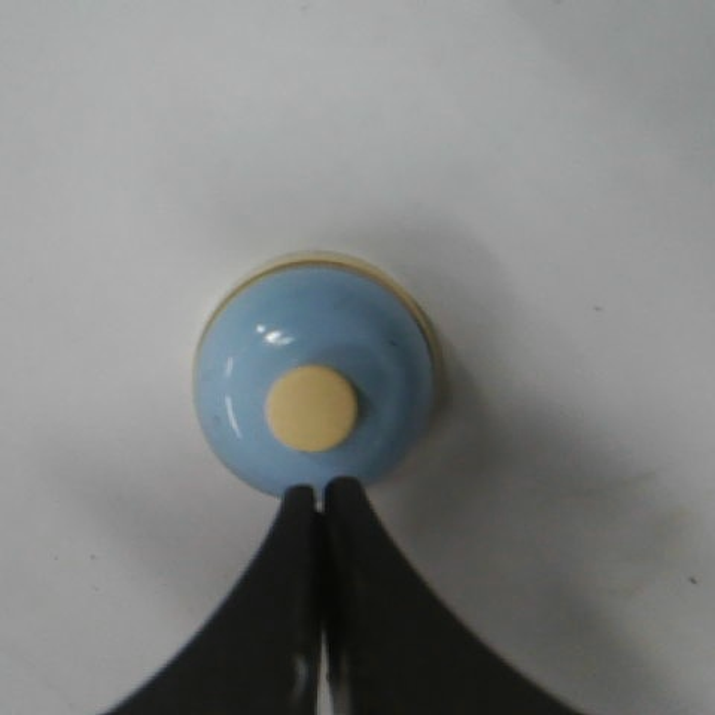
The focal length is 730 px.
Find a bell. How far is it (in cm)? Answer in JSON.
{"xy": [315, 391], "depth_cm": 15.3}
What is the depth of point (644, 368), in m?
0.196
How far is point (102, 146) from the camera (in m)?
0.187
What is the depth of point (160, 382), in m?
0.197
